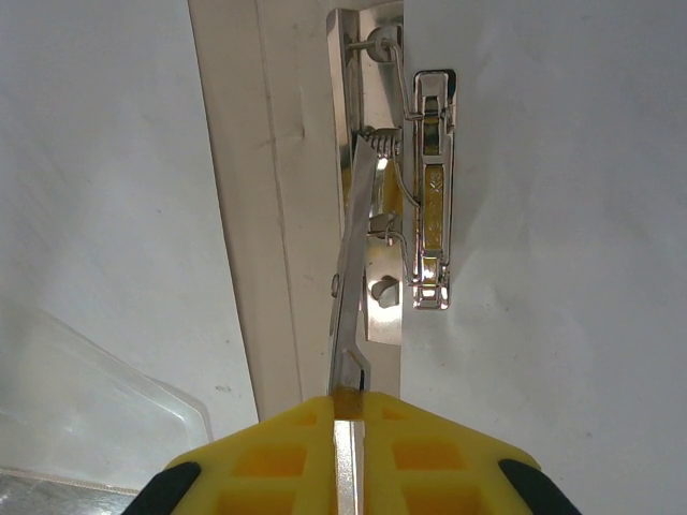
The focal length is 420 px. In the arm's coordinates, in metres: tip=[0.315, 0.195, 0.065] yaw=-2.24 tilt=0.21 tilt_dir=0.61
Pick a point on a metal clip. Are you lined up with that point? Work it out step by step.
Metal clip: pixel (354, 268)
Spot straight below the gripper: (377, 311)
Gap right in the image ≈ -0.003 m
Gap up in the image ≈ 0.026 m
Image right, in the arm's axes = (cos(yaw), sin(yaw)) = (cos(-2.24), sin(-2.24)) = (-0.620, -0.784)
Image up, in the arm's axes = (-sin(yaw), cos(yaw)) = (0.784, -0.620)
Move = gap right * image right + gap up * image up = -0.003 * (-0.620, -0.784) + 0.026 * (0.784, -0.620) = (0.022, -0.014) m
New position = tip + move = (0.315, 0.195) + (0.022, -0.014) = (0.337, 0.181) m
Distance to move = sqrt(0.022^2 + (-0.014)^2) = 0.026 m
Lined up (within 0.02 m)? 0.026 >= 0.02, so no
